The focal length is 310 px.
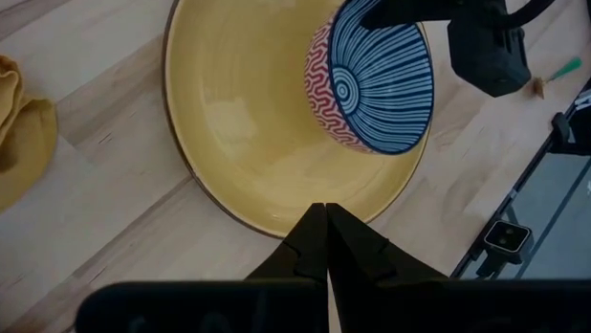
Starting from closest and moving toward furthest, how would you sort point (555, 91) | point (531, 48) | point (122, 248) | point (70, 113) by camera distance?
1. point (70, 113)
2. point (122, 248)
3. point (531, 48)
4. point (555, 91)

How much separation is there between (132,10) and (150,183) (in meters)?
0.123

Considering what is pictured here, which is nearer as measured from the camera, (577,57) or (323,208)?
(323,208)

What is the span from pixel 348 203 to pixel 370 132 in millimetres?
80

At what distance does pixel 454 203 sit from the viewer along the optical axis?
409mm

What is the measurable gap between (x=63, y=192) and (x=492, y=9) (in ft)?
0.911

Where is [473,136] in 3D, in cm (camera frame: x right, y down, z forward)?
(24.3, -4.1, 41.6)

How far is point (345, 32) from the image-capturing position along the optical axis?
0.249 metres

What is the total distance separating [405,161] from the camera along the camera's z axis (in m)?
0.330

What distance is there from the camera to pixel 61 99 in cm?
20.2

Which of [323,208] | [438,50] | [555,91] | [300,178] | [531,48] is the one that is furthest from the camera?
[555,91]

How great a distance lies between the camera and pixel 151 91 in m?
0.226

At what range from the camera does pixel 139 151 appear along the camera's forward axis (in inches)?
8.88

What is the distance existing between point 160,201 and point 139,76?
0.304 feet

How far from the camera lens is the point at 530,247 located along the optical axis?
0.405 m

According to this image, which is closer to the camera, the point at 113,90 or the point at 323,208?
the point at 323,208

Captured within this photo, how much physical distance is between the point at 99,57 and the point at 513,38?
0.824 feet

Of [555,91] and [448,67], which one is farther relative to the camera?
[555,91]

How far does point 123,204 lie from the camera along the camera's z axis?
22.4 cm

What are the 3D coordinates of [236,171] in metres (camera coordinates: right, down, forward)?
(-0.048, 0.004, 0.255)

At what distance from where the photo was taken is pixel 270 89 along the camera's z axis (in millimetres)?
267

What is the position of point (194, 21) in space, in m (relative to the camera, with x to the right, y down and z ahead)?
(-0.073, -0.104, 0.223)

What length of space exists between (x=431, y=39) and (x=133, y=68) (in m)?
0.319
